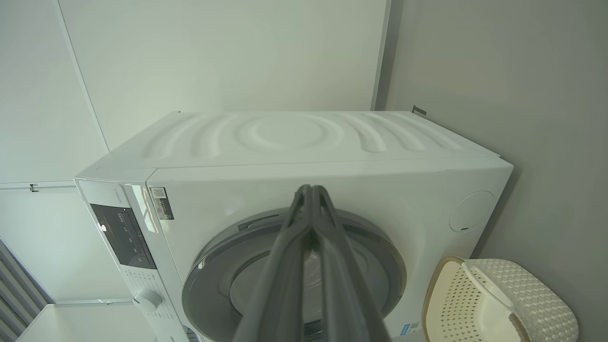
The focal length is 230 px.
Q: I'm trying to tell which is farther from the camera, the surface at 489,288 or the surface at 435,239.
A: It's the surface at 435,239.
Q: Which is the closer of the two, the surface at 232,23 or the surface at 532,295?
A: The surface at 532,295 is nearer the lens.
Q: Estimate the distance from the camera to the surface at 248,101.
A: The camera is 898 millimetres from the surface at 248,101.
Q: What's the depth to the surface at 87,131?
A: Maybe 889 millimetres.
Q: What's the range from the camera to the surface at 533,96?
A: It's roughly 409 millimetres from the lens.
Q: Could you work out the distance between the surface at 87,131 and the surface at 435,239?
A: ~1218 millimetres
